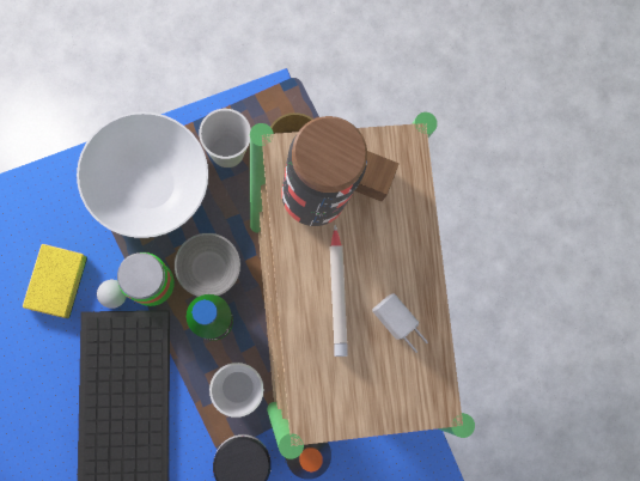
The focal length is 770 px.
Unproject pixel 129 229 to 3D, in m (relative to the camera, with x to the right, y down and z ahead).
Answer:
(-0.284, -0.017, 1.151)

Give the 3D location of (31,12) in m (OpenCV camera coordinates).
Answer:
(-0.790, -0.624, 2.131)

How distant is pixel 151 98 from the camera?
2.12 meters

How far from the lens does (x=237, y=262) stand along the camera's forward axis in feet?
3.81

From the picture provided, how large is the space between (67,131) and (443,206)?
41.26 inches

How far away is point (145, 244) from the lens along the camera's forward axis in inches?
46.75

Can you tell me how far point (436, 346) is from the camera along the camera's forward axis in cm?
70.0

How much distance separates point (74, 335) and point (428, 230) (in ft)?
2.18

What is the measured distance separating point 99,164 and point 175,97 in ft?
3.28

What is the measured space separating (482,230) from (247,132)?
1.16 meters

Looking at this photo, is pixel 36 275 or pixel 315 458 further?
pixel 36 275

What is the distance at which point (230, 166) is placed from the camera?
3.973ft

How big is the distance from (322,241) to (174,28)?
1623 mm

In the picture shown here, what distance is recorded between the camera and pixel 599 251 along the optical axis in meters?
2.17

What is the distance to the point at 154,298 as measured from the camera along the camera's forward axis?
1.08 meters

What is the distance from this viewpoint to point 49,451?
3.714 feet

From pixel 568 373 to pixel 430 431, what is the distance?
1063mm

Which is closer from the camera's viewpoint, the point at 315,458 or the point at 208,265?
the point at 315,458

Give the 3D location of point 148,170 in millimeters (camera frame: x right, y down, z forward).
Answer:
(-266, -109, 1201)

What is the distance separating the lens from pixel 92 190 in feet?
3.79
